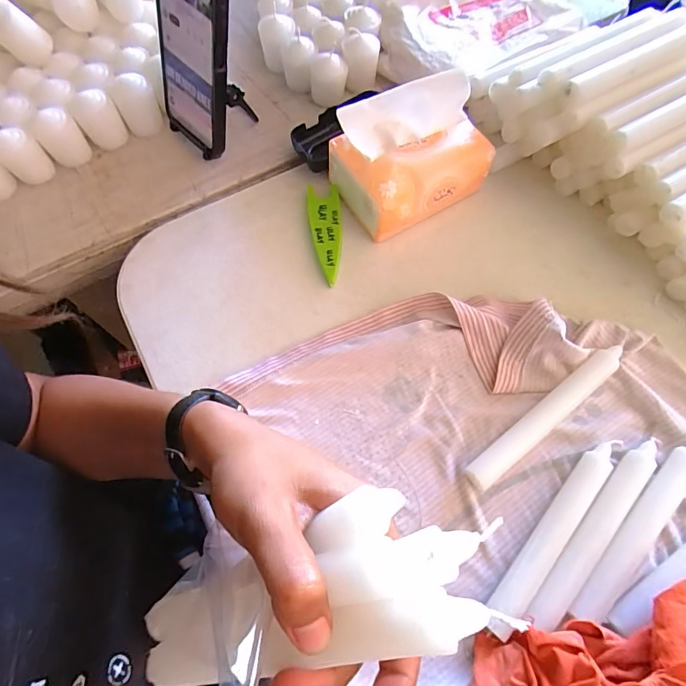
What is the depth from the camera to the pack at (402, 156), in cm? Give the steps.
Opposite edges: (339, 194), (487, 138)
Real span across the view: about 14.4 cm
Span in the image = sqrt((487 - 339)^2 + (194 - 138)^2) = 158 px
Focal length: about 420 px
Distance = focal length * real span / span in the image = 420 * 14.4 / 158 = 38.3 cm
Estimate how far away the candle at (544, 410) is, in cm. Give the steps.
Opposite edges: (471, 483), (621, 347)
Real span across the view: about 15.4 cm
Span in the image = sqrt((621 - 471)^2 + (483 - 347)^2) = 202 px
Distance = focal length * real span / span in the image = 420 * 15.4 / 202 = 32.0 cm
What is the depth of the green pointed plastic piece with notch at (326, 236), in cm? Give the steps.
Opposite edges: (325, 196), (330, 287)
Real span across the view: about 8.5 cm
Span in the image = sqrt((330 - 325)^2 + (287 - 196)^2) = 91 px
Distance = focal length * real span / span in the image = 420 * 8.5 / 91 = 39.2 cm
